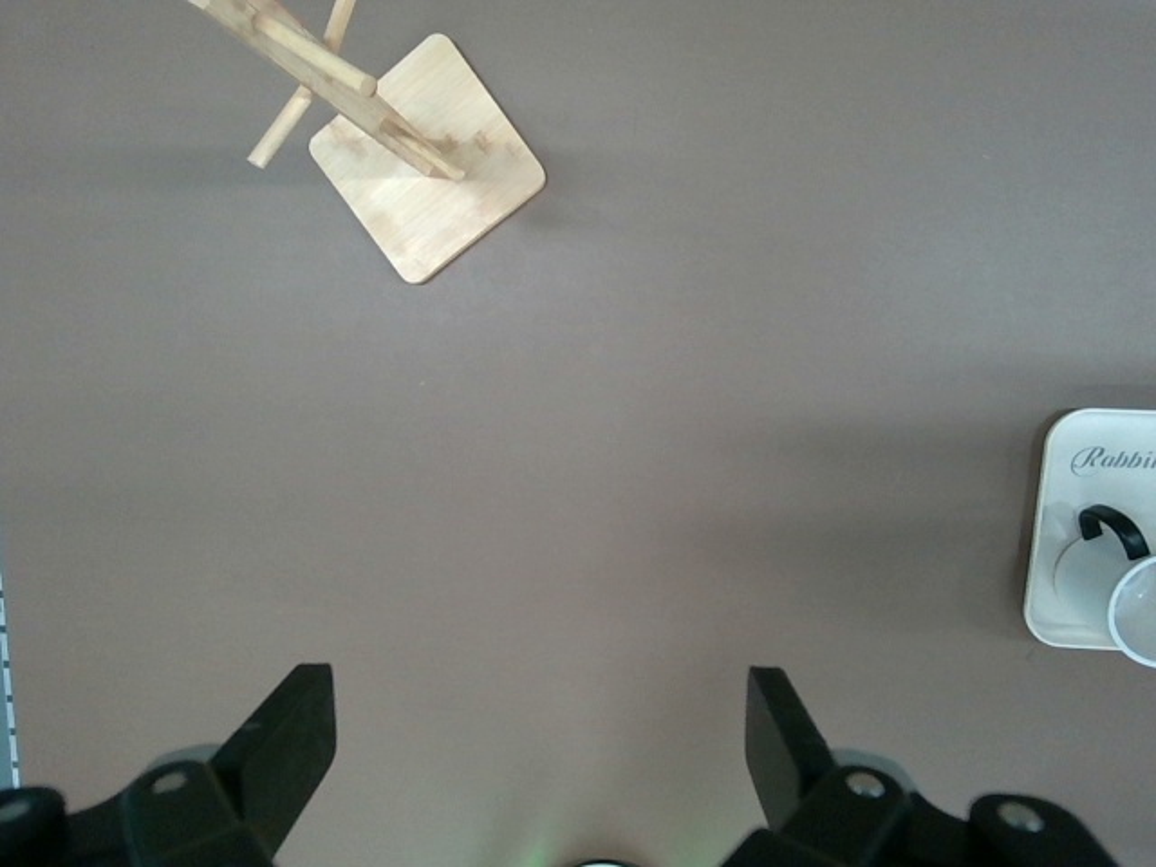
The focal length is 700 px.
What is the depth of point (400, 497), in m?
0.679
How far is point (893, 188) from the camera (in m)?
0.604
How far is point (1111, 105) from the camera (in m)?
0.581
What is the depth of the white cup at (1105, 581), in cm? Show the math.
Real size: about 10.9 cm
Endpoints: (1105, 506), (1105, 638)
Apparent size = 638 - 506 = 132 px
Distance from the camera = focal length * real size / apparent size = 700 * 10.9 / 132 = 57.8 cm
